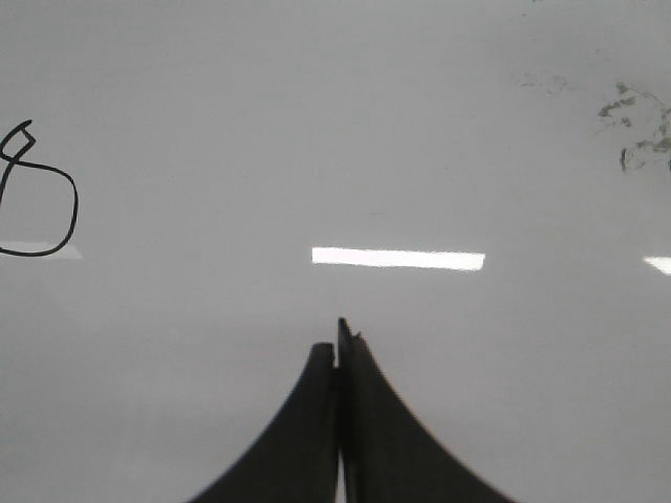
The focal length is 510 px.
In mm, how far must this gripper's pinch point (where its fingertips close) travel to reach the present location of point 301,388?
27

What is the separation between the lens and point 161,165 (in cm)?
34.3

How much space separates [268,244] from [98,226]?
0.113 m

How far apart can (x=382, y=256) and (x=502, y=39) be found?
0.535 feet

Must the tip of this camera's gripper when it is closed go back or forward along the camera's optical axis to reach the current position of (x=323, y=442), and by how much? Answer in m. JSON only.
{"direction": "back", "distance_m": 0.041}

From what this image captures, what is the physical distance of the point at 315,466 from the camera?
0.069 meters

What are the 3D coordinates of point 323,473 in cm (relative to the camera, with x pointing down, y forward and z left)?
(3.1, 6.8, 0.1)

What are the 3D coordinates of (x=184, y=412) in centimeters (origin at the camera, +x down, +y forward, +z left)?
(10.8, 32.5, 9.3)

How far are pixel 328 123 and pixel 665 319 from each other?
0.790 ft

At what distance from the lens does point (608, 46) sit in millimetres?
337

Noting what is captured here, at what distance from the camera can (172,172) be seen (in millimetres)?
342

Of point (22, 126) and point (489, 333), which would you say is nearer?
point (489, 333)

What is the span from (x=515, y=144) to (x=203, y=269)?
0.708 feet

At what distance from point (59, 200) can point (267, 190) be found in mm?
139

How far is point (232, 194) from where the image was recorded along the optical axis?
0.338 metres

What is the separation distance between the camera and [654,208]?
324 millimetres

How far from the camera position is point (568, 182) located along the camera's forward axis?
1.077 feet

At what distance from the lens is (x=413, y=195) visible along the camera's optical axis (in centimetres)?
33.2

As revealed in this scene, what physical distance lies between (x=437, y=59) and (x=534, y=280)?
0.511ft

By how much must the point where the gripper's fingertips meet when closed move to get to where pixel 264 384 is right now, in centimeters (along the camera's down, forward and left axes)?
(5.9, 20.8, 4.5)

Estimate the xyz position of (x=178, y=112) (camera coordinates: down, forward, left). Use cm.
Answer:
(-8.5, 34.6, 10.2)

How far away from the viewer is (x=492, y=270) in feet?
1.066

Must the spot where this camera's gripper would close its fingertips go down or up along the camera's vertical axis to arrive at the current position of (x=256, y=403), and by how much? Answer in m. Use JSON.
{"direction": "down", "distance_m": 0.071}
